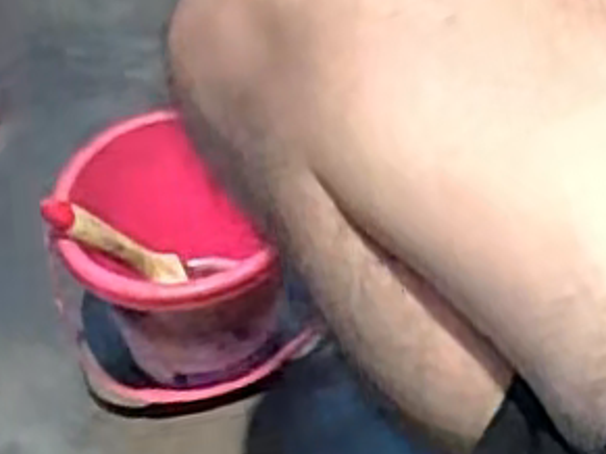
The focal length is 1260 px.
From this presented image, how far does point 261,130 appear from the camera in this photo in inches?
16.56

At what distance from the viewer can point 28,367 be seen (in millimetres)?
849

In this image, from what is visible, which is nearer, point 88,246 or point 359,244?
point 359,244

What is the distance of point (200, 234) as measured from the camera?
856 millimetres

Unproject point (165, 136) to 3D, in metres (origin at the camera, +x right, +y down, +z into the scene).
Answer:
(-0.087, -0.057, 0.792)

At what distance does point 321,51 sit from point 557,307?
109 mm

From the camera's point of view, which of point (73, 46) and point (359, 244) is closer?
point (359, 244)

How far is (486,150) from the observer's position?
395mm

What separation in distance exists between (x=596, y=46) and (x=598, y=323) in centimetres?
9.0

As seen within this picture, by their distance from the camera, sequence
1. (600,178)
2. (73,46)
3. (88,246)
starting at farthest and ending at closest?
(73,46) → (88,246) → (600,178)

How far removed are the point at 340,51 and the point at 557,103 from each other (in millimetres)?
73

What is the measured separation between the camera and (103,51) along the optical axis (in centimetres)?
114.5

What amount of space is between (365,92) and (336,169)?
3.3 centimetres

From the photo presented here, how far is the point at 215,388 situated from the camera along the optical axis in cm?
80.6

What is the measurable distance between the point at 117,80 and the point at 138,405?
397mm

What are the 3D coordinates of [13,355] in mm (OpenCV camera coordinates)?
(-196, 86, 859)

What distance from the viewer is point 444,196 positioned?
1.285 ft

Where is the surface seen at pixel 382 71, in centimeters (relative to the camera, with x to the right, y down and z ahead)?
(2.4, -4.7, 38.3)

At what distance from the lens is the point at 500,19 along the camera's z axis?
0.398 m

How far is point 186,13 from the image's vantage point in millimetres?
419

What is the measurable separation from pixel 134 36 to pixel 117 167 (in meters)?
0.412

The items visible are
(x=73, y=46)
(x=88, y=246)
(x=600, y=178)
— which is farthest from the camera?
(x=73, y=46)
